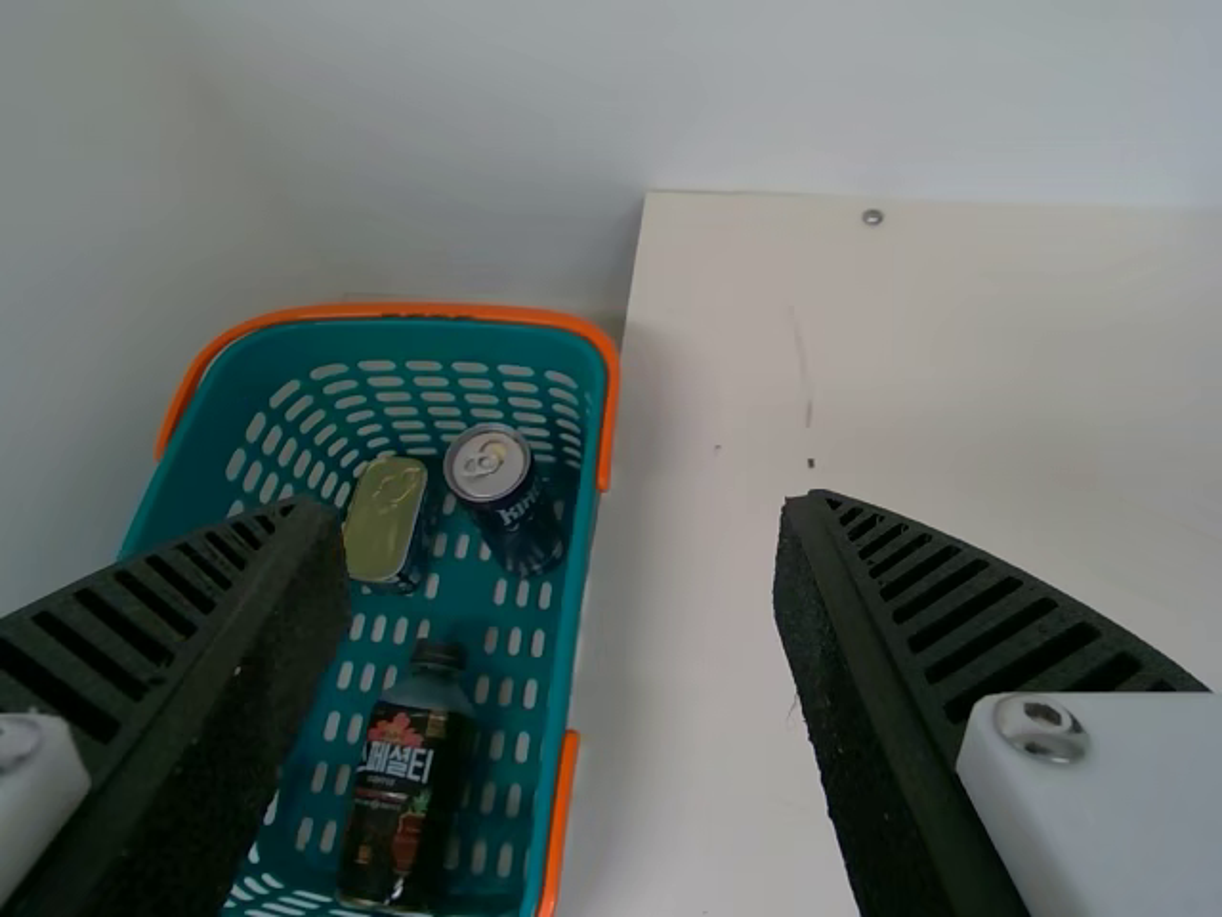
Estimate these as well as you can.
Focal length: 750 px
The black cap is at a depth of 520 millimeters.
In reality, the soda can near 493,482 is 48 millimeters wide.
